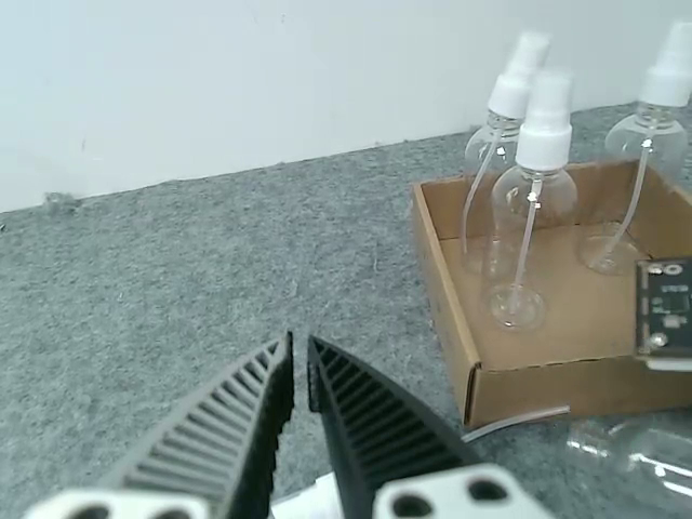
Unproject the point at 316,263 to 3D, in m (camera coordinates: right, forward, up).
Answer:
(-0.024, 0.394, 0.001)

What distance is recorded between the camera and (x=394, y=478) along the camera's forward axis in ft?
0.27

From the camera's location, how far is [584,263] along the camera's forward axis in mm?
363

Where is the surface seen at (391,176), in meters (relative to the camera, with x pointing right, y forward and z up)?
(0.046, 0.479, 0.087)

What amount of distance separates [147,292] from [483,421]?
27.2cm

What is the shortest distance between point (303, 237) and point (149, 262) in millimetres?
132

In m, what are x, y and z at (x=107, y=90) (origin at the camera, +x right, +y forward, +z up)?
(-0.225, 0.463, 0.165)

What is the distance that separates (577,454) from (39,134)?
1.703 feet

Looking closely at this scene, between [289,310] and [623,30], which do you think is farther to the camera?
[623,30]

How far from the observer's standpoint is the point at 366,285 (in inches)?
14.52

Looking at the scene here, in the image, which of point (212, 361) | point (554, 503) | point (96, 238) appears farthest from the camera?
point (96, 238)

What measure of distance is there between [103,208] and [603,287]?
45.5 centimetres

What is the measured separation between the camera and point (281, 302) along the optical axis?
0.36 m

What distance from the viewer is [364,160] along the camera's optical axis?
1.654 ft

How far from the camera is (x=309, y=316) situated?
35.1 centimetres

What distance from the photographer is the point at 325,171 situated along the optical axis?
49.9 cm

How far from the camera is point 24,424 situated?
0.31 m

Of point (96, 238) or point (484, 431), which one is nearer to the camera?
point (484, 431)

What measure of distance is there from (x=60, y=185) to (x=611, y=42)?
59.0 centimetres

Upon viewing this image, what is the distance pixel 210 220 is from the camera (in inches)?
17.91

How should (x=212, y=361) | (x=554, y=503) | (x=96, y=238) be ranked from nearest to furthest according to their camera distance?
(x=554, y=503) < (x=212, y=361) < (x=96, y=238)

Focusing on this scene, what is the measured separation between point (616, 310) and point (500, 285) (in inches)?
3.02

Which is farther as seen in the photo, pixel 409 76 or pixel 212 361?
pixel 409 76
